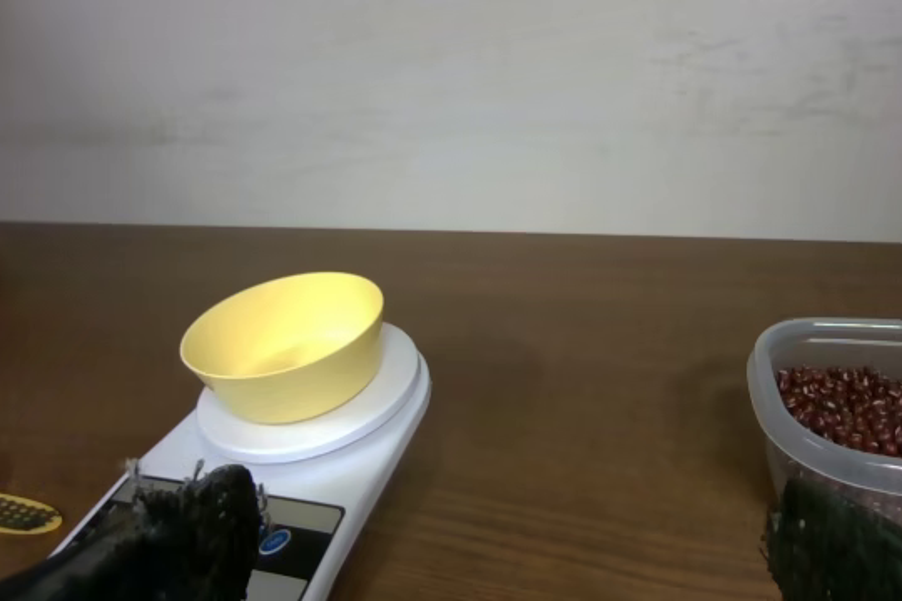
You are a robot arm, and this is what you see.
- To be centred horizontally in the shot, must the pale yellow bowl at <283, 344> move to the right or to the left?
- Right
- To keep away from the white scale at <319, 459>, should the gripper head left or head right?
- Right
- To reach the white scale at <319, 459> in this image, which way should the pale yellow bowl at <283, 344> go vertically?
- Down
